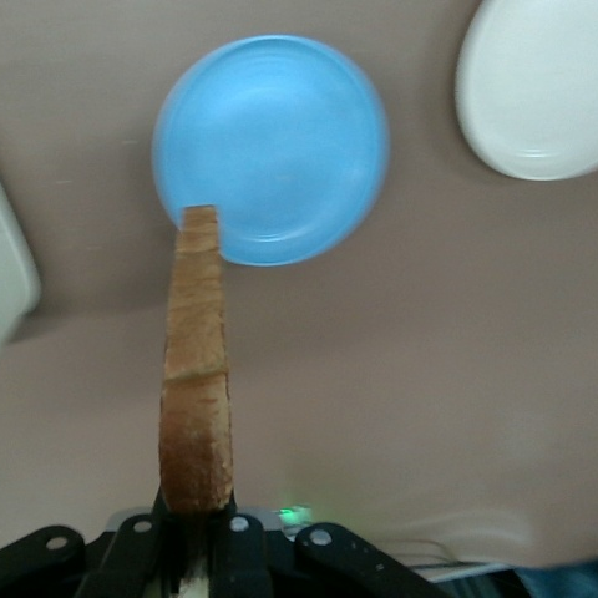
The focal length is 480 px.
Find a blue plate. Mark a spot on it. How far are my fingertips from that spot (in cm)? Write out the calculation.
Where the fingertips would meet: pixel (199, 486), depth ≈ 16.4 cm
Blue plate: pixel (270, 133), depth ≈ 43.0 cm
Forward = object depth − fingertip depth = 43.0 − 16.4 = 26.6 cm
Right of the fingertips ≈ 4.7 cm
Down from the fingertips ≈ -21.4 cm
Total distance = √(forward² + right² + down²) = √(26.6² + 4.7² + (-21.4)²) = 34.5 cm
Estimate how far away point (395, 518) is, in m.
0.71
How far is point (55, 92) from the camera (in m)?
0.41
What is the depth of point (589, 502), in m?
0.72
